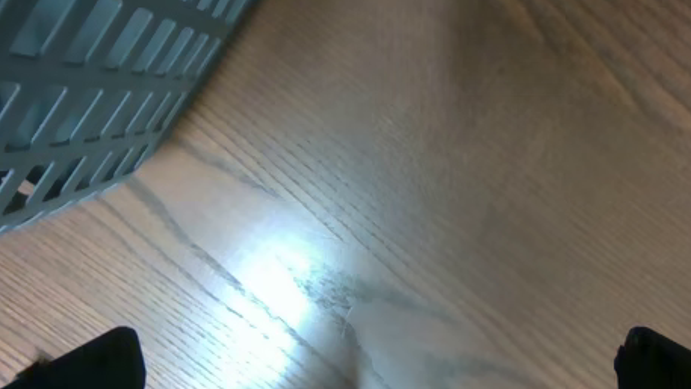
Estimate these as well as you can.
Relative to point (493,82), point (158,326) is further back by 51 millimetres.
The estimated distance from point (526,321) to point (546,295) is 22 millimetres.
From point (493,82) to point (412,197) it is 91 millimetres.
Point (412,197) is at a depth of 324 millimetres.
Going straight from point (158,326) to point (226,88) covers 175 millimetres.
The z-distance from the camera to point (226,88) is 330 millimetres.
